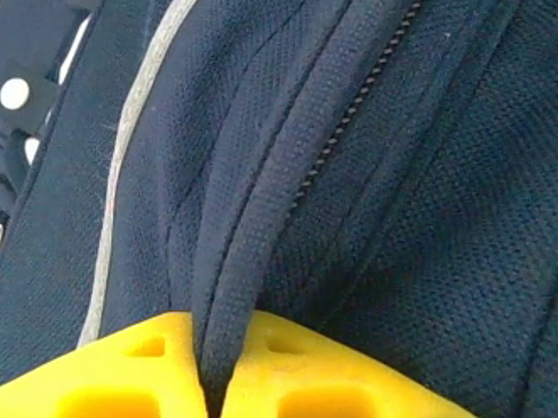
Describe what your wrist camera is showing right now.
A close-up of dark navy woven fabric with a zipper, stitched seams and a pale grey piping line, with two yellow gripper fingers at the bottom pinching a fold of it.
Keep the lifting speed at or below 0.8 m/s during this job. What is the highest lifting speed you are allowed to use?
The highest lifting speed allowed is 0.8 m/s.
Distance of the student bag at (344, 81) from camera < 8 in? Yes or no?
Yes
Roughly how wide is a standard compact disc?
A standard compact disc is about 12 centimetres across.
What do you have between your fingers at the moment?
I am pinching a fold of dark navy fabric.
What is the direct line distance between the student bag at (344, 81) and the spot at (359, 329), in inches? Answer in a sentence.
Measured in 3D, the distance from the student bag at (344, 81) to the spot at (359, 329) is 1.4 in.
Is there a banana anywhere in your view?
No, there is no banana in view.
